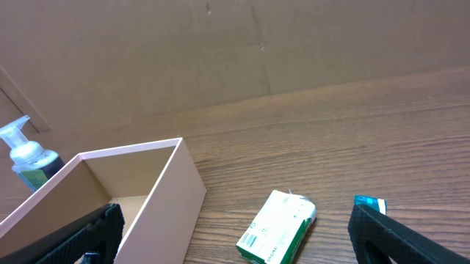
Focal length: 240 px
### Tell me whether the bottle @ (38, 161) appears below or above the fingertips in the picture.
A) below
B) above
B

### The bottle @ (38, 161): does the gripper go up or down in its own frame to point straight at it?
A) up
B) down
B

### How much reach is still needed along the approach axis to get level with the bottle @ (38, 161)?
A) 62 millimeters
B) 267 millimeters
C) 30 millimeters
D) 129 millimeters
B

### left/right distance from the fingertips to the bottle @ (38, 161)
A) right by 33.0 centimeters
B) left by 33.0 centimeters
B

